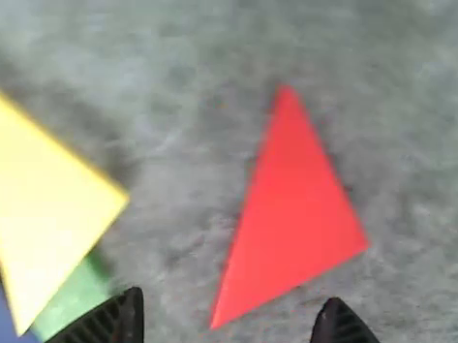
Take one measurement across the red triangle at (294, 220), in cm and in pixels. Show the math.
Physical size ~ 5.0 cm
Edges: (244, 205), (367, 242)
Size in pixels = sqrt((367 - 244)**2 + (242 - 205)**2) = 128 px
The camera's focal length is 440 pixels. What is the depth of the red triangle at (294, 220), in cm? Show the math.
Depth = focal length * physical size / size in pixels = 440 * 5.0 / 128 = 17.2 cm
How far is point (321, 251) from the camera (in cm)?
16.9
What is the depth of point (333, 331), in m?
0.109
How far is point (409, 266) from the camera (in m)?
0.176
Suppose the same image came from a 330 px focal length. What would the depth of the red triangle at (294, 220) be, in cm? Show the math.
Depth = focal length * physical size / size in pixels = 330 * 5.0 / 128 = 12.9 cm
